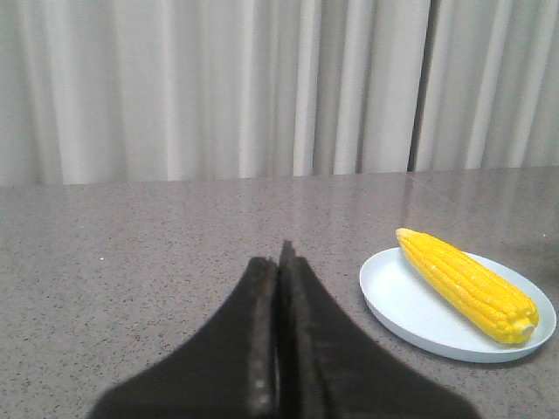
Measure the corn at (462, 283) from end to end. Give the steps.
Actual size ~ 16.8 cm
Edge pixels: (396, 236), (531, 332)
Apparent size = sqrt((531 - 396)**2 + (332 - 236)**2) = 166 px
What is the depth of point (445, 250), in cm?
45.9
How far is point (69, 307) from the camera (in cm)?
42.6
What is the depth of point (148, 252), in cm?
53.5
